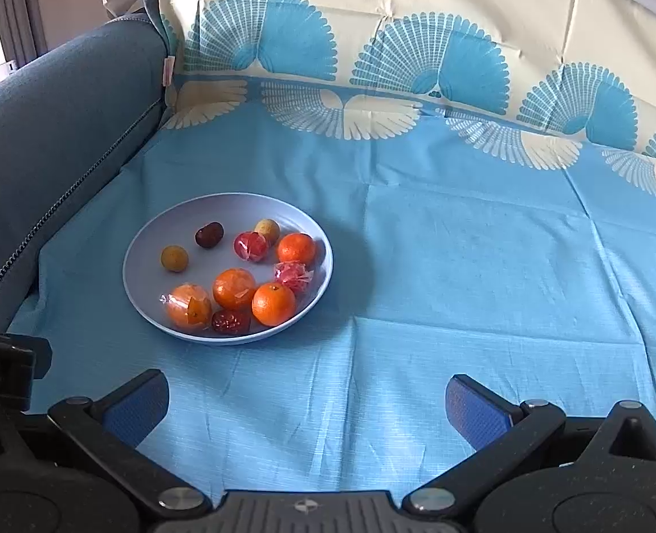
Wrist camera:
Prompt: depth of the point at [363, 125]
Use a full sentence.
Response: The point at [363, 125] has a depth from the camera of 0.642 metres.

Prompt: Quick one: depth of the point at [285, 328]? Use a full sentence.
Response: Seen from the camera, the point at [285, 328] lies at a depth of 0.362 metres.

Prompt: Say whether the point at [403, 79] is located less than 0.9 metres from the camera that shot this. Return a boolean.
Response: true

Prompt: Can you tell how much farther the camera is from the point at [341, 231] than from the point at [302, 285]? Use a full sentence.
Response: Behind the point at [302, 285], at a greater camera distance, sits the point at [341, 231], by 0.087 metres.

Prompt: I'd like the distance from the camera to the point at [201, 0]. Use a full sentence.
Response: From where the picture was taken, the point at [201, 0] is about 0.592 metres away.

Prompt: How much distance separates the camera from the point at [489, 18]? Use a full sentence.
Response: Seen from the camera, the point at [489, 18] lies at a depth of 0.583 metres.

